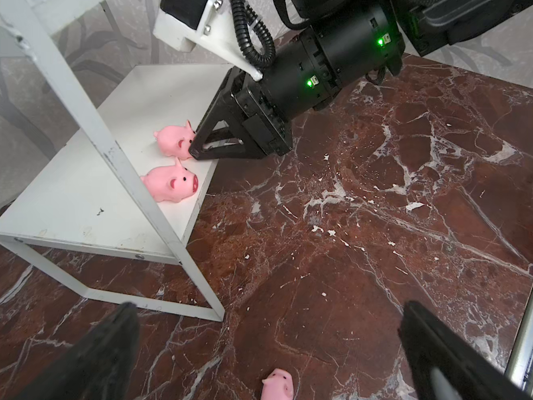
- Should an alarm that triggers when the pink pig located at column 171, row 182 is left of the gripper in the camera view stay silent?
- No
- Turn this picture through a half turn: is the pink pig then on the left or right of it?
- Right
